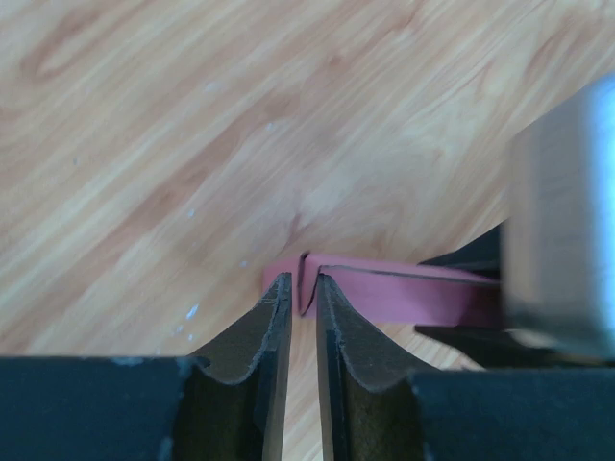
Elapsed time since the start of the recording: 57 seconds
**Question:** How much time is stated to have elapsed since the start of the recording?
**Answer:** 57 seconds.

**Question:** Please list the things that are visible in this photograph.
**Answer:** Dark gripper fingers, a pink object, a blurred grey object with black parts, and a wooden surface.

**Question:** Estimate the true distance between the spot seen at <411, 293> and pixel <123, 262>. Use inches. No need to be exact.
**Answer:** 6 in

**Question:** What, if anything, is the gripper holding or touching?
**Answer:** The tips of the gripper appear to be closed on the edge of a thin pink object.

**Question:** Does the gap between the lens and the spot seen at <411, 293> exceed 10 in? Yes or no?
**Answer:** no

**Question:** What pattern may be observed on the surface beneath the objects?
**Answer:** Light and darker wood grain.

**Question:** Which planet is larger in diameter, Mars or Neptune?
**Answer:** Neptune is considerably larger in diameter than Mars.

